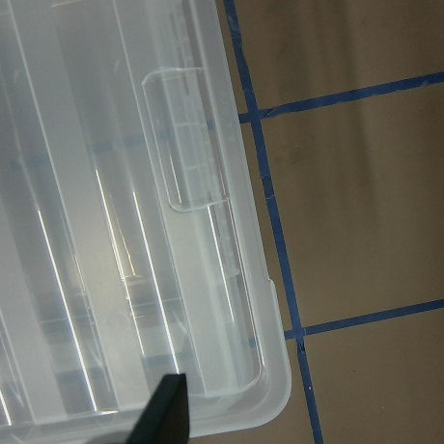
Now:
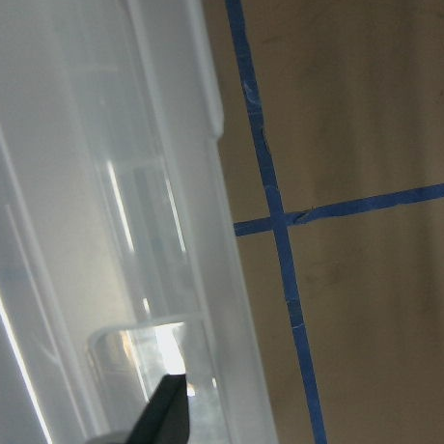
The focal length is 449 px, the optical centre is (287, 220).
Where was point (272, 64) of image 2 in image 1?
[247, 2]
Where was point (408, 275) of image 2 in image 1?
[348, 156]
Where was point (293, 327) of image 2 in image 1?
[267, 198]
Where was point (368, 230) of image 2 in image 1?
[318, 122]
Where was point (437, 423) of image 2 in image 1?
[378, 277]
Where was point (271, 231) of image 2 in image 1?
[249, 123]
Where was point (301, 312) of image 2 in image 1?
[272, 186]
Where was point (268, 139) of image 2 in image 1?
[245, 55]
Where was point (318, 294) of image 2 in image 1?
[284, 172]
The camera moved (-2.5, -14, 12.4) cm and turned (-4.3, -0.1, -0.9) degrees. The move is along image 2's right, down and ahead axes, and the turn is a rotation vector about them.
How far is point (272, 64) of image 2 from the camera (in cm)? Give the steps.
Match in image 1: (247, 2)
Lens distortion: small
Without the rotation = (247, 2) rotated by (4.3, 0.1, 0.9) degrees = (250, -42)
Parallax in y = -42 - 64 = -106 px
Pixels from centre = -42 - 220 = -262 px
Depth = (focal length × move down - pixels from centre × move ahead) / parallax = (449 × (-14) - (-262) × 12.4) / (-106) = (-6286 - (-3248.8)) / (-106) = -3037.2 / (-106) = 28.7 cm
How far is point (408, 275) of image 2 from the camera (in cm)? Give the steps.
Match in image 1: (348, 156)
Lens distortion: small
Without the rotation = (348, 156) rotated by (4.3, 0.1, 0.9) degrees = (351, 122)
Parallax in y = 122 - 275 = -153 px
Pixels from centre = 122 - 220 = -98 px
Depth = (focal length × move down - pixels from centre × move ahead) / parallax = (449 × (-14) - (-98) × 12.4) / (-153) = (-6286 - (-1215.2)) / (-153) = -5070.8 / (-153) = 33.1 cm
